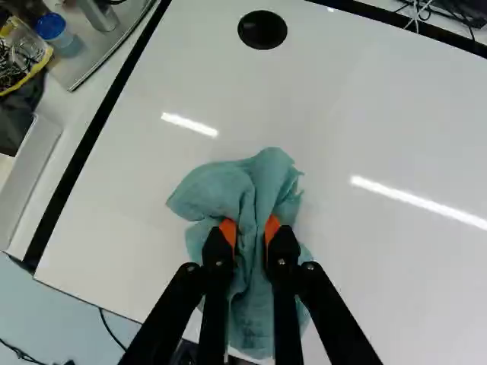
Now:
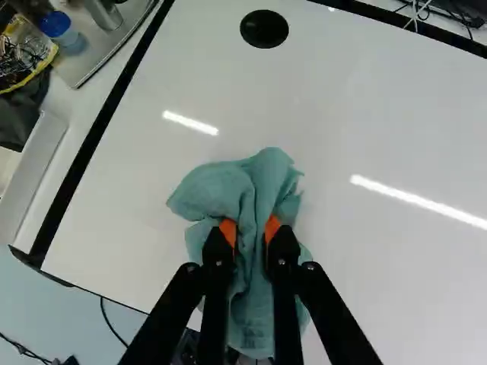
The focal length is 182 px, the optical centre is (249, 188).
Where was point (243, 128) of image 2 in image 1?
[241, 131]
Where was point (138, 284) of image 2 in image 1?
[134, 292]
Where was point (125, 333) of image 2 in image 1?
[124, 336]
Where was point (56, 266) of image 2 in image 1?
[50, 274]
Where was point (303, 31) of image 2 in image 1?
[302, 32]
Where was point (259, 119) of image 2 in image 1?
[258, 121]
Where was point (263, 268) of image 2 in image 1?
moved
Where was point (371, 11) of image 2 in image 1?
[372, 12]
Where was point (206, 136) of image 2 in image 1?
[205, 137]
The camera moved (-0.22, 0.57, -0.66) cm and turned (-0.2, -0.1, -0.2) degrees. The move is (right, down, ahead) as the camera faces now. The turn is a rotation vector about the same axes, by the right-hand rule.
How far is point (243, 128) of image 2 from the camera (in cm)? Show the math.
Same point in image 1: (241, 131)
Lens distortion: small
Without the rotation = (241, 131) rotated by (0.2, 0.1, 0.2) degrees = (242, 130)
Shift in y = 130 − 128 = 2 px, too small to triangulate
Depth ≈ 28.3 cm
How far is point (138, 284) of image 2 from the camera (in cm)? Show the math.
Same point in image 1: (134, 292)
Lens distortion: small
Without the rotation = (134, 292) rotated by (0.2, 0.1, 0.2) degrees = (134, 291)
Shift in y = 291 − 284 = 7 px, too small to triangulate
Depth ≈ 23.9 cm
